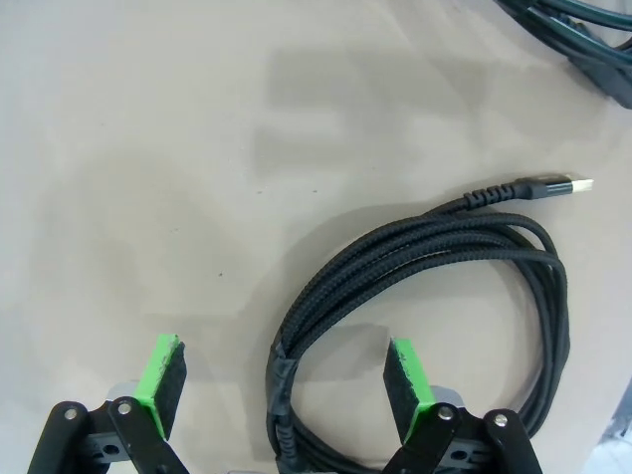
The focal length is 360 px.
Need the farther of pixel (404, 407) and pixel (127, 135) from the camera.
pixel (127, 135)
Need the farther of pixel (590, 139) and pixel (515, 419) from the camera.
pixel (590, 139)
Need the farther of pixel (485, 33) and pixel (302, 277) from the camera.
pixel (302, 277)
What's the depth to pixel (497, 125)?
0.121m
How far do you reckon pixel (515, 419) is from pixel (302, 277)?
0.102m
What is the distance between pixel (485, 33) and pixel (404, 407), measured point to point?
0.137m
